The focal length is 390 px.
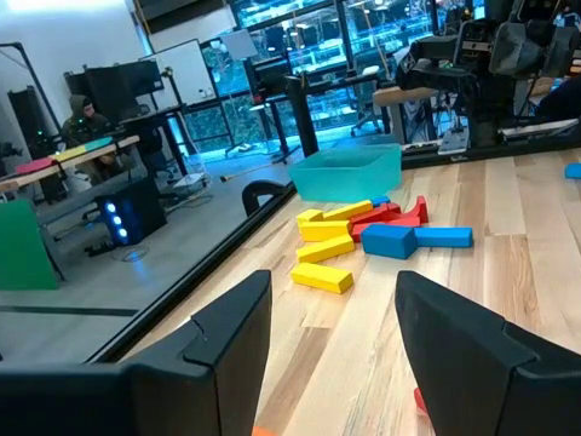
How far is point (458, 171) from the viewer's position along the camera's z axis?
67.8 cm

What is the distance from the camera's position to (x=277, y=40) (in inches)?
155.35

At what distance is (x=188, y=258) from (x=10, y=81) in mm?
3124

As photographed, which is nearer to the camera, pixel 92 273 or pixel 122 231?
pixel 92 273

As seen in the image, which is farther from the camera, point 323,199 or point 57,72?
point 57,72

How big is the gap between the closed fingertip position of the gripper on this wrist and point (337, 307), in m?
0.32

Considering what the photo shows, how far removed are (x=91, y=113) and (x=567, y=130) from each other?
3.52 meters

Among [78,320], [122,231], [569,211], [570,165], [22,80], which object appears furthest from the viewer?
[22,80]

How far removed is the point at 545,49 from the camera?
0.49 metres

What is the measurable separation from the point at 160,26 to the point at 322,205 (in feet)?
14.69

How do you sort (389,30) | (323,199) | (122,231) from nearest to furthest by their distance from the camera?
(323,199) → (122,231) → (389,30)

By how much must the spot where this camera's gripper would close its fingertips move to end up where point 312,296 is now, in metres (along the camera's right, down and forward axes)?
(0.013, 0.069, 0.337)

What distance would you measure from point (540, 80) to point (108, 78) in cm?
366.6

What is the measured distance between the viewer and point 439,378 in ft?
0.26

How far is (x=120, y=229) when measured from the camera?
3.45 meters

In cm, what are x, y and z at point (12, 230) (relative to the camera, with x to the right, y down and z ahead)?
(-204.2, 9.4, 291.3)

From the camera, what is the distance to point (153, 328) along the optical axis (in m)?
0.47

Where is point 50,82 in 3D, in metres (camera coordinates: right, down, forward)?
(-2.645, -1.487, 4.366)

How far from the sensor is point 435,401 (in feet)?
0.27

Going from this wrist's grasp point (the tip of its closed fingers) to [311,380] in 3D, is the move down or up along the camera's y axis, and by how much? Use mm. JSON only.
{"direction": "down", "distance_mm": 117}

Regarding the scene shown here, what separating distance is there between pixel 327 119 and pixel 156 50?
2085 mm

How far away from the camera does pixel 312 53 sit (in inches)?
155.31

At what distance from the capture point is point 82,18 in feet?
14.70

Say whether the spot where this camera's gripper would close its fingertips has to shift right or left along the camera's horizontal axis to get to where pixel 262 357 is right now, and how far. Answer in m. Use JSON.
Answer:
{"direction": "left", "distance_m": 0.020}

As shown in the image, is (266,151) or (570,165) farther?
(266,151)

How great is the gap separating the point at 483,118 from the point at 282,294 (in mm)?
485

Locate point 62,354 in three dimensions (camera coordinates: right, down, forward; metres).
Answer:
(-1.192, 0.713, 2.058)
